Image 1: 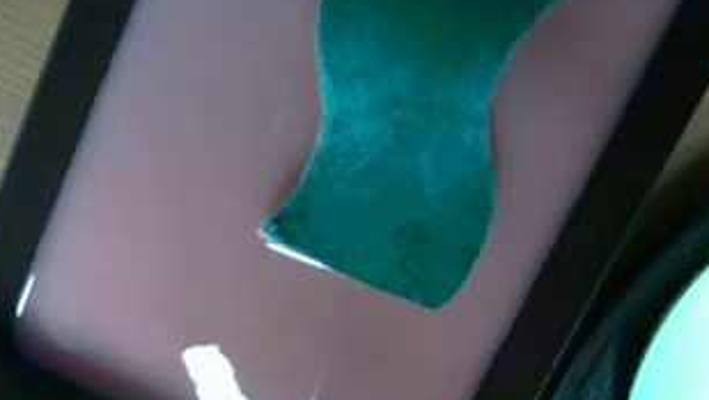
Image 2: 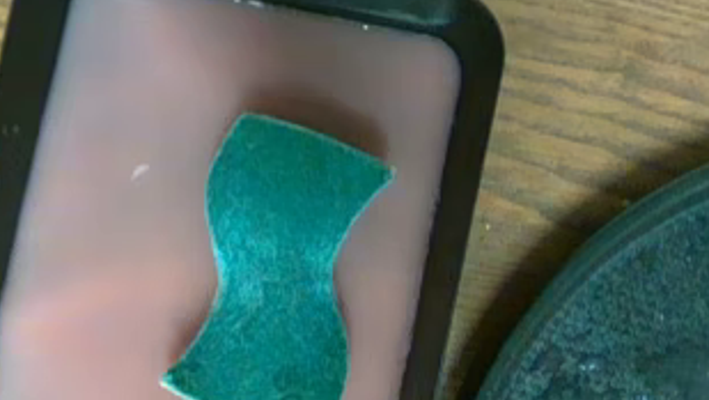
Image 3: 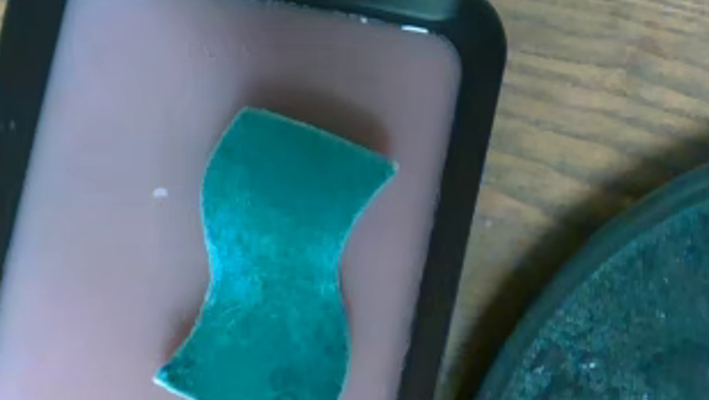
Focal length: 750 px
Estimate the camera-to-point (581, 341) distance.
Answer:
Looks like 31.7 centimeters.
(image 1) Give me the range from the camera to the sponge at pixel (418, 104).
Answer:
Around 24.1 centimeters.
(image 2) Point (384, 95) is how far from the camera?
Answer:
Around 32.1 centimeters.
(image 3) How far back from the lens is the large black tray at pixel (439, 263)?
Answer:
Its depth is about 30.9 centimeters.
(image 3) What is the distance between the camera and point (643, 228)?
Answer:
Approximately 32.0 centimeters.
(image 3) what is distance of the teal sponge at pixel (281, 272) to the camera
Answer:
Roughly 28.2 centimeters.
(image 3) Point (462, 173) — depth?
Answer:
Roughly 31.0 centimeters from the viewpoint.
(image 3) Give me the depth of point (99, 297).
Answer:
Somewhere near 30.2 centimeters.
